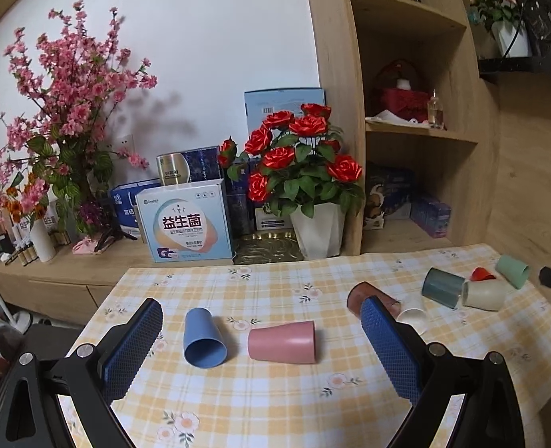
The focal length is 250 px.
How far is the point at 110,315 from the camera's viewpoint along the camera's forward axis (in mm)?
465

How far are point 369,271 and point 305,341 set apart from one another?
1.080ft

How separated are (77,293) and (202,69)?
0.96m

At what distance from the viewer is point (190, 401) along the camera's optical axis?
11.48 inches

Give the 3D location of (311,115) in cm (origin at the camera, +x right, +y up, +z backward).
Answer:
(8.8, 26.1, -54.8)

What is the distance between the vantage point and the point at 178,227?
0.70 meters

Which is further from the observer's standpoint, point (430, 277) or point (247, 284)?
point (247, 284)

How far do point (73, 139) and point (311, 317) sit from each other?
0.98 metres

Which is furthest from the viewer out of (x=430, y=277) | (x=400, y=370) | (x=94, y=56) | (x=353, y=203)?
(x=94, y=56)

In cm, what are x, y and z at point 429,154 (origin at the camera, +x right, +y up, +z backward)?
(61.2, 27.5, -80.8)

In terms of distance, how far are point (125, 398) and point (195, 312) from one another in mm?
215

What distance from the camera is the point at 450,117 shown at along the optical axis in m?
0.63

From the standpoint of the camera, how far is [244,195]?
81.9cm

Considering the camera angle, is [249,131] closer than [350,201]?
No

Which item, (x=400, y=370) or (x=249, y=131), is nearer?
(x=400, y=370)

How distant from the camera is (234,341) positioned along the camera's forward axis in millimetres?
417

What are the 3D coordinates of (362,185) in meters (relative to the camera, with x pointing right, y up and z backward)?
(0.214, 0.096, -0.576)

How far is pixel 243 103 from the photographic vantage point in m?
0.82

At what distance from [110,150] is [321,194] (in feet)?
3.00

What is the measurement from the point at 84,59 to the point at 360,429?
4.362ft

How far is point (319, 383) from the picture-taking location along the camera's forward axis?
0.32m

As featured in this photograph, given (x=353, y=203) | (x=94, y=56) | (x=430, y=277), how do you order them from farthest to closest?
(x=94, y=56) > (x=353, y=203) > (x=430, y=277)

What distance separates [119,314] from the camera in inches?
18.56
